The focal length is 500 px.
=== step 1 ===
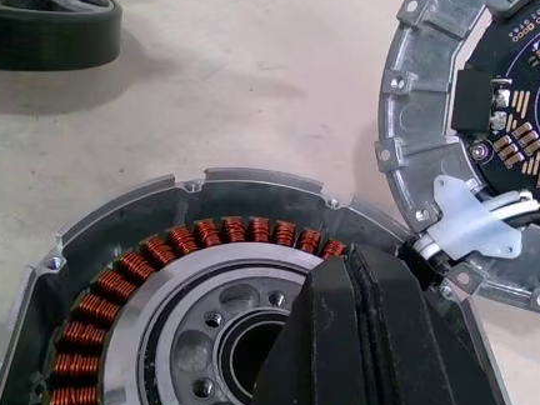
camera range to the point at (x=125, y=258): 10 cm
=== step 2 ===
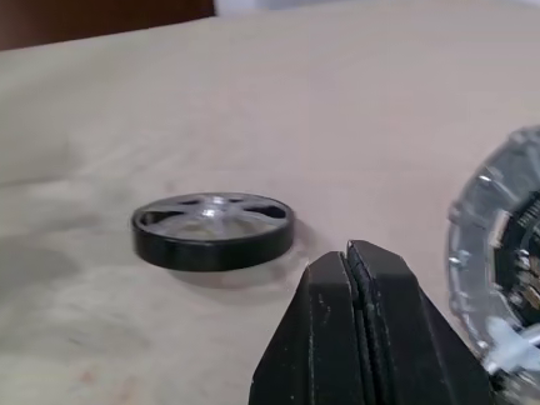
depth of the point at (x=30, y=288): 27 cm
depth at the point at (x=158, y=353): 22 cm
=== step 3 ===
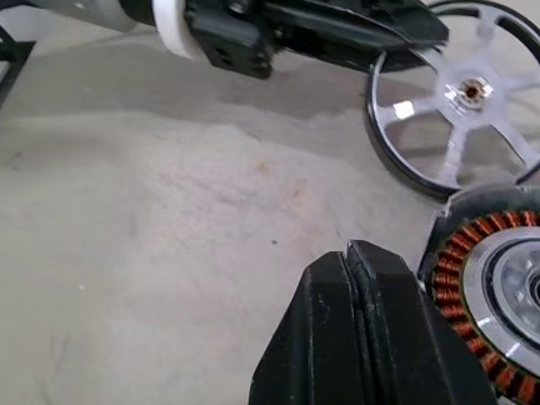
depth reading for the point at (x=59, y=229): 21 cm
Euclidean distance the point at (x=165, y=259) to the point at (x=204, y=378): 5 cm
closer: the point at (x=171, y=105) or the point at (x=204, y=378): the point at (x=204, y=378)
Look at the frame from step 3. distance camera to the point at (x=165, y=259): 19 cm
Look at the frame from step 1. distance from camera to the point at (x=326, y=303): 8 cm
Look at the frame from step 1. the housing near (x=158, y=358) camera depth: 9 cm
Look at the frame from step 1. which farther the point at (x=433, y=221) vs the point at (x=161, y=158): the point at (x=161, y=158)
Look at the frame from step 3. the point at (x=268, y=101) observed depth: 26 cm
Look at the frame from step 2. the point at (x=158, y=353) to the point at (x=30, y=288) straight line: 10 cm
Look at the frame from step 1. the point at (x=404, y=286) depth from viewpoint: 8 cm
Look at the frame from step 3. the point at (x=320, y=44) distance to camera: 20 cm
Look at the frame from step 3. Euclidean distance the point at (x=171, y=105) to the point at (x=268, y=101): 5 cm
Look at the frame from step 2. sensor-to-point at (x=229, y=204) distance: 28 cm
